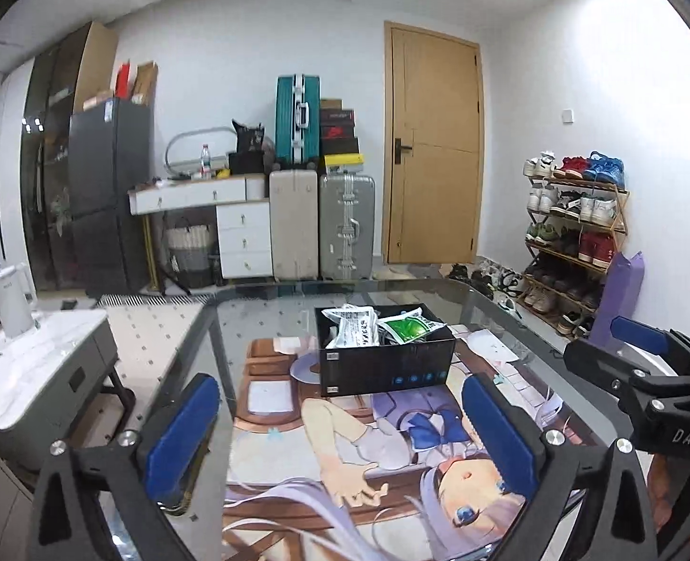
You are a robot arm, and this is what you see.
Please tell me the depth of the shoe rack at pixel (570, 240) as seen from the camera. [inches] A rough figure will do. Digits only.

50

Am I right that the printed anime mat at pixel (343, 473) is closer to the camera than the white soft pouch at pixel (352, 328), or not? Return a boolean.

true

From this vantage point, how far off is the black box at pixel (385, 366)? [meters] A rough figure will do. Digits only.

0.34

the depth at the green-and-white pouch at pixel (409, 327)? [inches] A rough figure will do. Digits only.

14

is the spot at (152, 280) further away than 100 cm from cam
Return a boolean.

true

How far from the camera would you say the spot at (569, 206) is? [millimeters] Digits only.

1184

